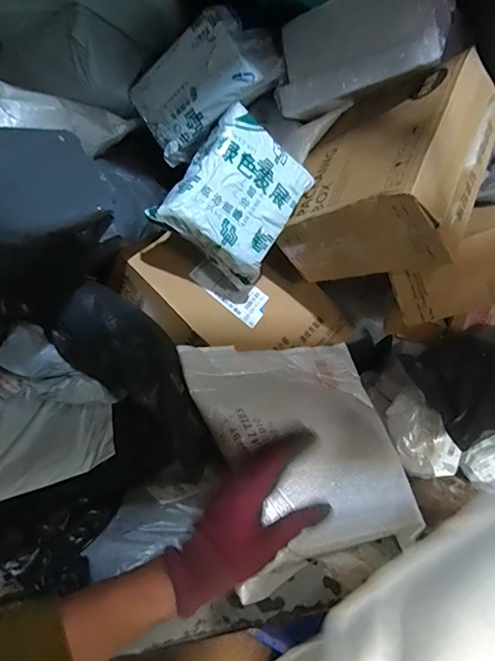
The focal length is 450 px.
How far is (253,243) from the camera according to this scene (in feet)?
1.97

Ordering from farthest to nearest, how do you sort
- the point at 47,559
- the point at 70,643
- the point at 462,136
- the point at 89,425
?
1. the point at 89,425
2. the point at 462,136
3. the point at 47,559
4. the point at 70,643

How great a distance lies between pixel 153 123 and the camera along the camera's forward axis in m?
0.61

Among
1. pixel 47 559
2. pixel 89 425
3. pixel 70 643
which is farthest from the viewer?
pixel 89 425

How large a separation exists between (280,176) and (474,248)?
0.27m

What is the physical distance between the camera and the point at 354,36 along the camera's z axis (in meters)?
0.57

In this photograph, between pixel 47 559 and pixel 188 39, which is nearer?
pixel 47 559

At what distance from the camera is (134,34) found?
0.56m

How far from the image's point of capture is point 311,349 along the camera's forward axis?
0.69 meters

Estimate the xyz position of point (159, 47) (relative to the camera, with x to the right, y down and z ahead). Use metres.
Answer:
(-0.115, -0.368, 0.582)

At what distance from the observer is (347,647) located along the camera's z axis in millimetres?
344

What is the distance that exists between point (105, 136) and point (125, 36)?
0.12 m

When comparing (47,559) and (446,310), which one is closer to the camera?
(47,559)

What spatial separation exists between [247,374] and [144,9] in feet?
1.55

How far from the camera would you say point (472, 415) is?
1.730 ft

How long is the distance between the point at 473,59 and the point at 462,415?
439mm

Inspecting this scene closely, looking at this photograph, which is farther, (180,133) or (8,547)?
(180,133)

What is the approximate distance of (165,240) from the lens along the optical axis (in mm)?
697

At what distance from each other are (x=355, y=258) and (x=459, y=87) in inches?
9.13

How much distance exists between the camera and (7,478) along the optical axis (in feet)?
1.75

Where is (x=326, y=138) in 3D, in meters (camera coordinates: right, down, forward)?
(0.122, -0.297, 0.693)

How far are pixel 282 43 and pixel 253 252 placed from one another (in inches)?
11.60

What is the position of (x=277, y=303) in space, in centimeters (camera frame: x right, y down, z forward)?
(4.9, -4.4, 73.5)
